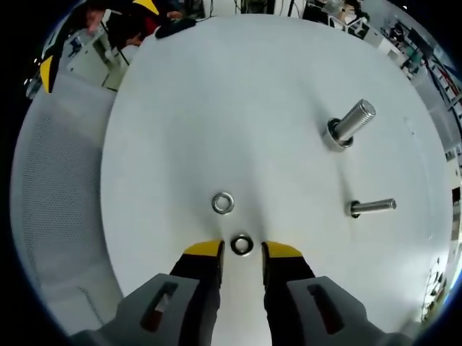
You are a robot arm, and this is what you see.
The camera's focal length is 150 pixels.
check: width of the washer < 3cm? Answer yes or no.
Yes.

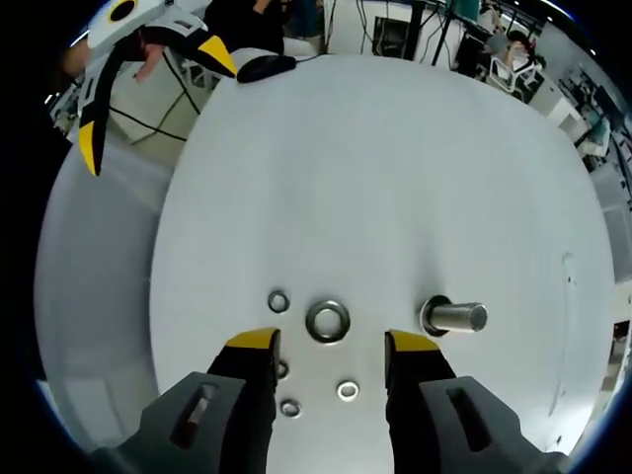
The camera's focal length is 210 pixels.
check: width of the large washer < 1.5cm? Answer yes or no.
No.

